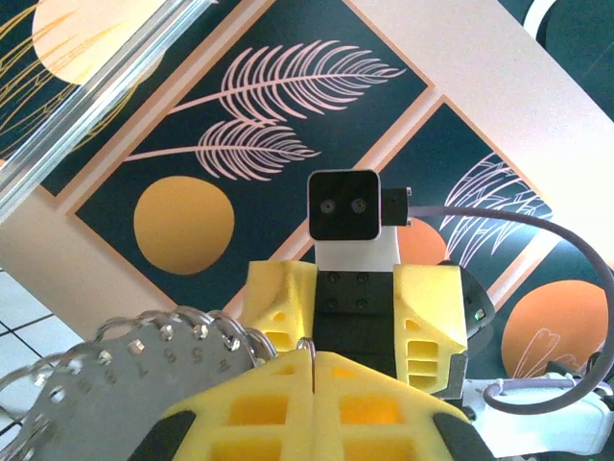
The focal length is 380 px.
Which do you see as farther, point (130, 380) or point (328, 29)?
point (328, 29)

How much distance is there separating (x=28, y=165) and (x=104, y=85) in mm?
185

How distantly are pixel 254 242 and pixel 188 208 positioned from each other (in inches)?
5.24

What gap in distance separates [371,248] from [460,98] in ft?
2.005

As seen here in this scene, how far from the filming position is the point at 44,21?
48.3 cm

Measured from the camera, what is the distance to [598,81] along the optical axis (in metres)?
1.882

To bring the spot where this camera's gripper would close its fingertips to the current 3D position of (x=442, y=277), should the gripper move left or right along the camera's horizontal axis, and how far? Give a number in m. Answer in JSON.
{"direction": "right", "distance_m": 0.049}

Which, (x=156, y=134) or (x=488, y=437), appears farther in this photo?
(x=156, y=134)

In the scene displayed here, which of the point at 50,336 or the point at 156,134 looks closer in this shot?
the point at 50,336

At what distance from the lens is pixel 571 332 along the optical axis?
2.437 ft

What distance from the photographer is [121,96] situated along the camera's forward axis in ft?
2.179

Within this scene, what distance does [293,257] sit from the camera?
700mm

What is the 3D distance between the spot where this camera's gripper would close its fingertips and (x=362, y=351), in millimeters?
104

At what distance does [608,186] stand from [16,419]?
3.267ft

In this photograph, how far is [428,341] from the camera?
0.449 feet

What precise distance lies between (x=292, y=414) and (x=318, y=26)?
743 mm

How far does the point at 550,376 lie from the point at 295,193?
1.522 ft

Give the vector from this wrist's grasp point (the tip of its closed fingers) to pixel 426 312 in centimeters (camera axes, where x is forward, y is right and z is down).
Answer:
(3.7, 4.0, -0.7)

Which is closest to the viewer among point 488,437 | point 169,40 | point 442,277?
point 442,277

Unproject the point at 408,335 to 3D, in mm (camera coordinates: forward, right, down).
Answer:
(138, 38, 37)

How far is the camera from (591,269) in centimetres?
74.0

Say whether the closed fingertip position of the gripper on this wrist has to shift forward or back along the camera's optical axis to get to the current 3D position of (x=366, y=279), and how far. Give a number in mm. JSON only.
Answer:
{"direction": "forward", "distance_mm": 110}

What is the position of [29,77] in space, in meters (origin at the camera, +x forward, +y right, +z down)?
(0.529, -0.389, -0.219)

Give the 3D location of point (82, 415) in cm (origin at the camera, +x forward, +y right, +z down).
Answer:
(9.9, -5.9, 4.8)

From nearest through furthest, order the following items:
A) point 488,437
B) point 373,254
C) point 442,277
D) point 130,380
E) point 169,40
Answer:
point 130,380
point 442,277
point 373,254
point 488,437
point 169,40

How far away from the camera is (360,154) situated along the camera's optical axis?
0.700m

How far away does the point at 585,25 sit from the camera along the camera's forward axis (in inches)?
73.19
